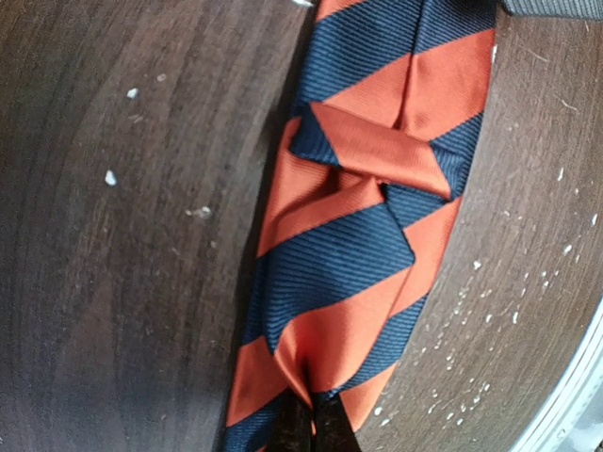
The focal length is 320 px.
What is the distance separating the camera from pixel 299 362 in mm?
80

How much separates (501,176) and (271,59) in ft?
0.285

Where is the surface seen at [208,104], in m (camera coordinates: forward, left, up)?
(0.069, 0.024, 0.031)

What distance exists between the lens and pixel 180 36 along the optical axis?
0.063 m

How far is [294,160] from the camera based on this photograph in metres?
0.074

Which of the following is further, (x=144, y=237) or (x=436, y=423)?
(x=436, y=423)

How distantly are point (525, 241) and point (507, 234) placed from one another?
0.047ft

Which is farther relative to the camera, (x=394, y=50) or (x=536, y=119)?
(x=536, y=119)

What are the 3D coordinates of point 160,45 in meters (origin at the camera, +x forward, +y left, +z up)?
(0.062, 0.036, 0.046)

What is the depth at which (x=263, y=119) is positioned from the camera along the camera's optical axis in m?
0.074

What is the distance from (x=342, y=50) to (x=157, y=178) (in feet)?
0.184

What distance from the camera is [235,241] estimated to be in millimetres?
80

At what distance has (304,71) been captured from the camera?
0.071 m

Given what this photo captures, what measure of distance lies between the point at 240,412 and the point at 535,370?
0.169 metres

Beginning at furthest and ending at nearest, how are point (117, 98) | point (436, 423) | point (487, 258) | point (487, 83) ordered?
point (436, 423), point (487, 258), point (487, 83), point (117, 98)

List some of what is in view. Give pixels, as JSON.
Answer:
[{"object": "tie", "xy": [358, 264]}]

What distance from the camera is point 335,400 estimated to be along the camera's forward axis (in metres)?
0.080

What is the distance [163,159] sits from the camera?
0.070m
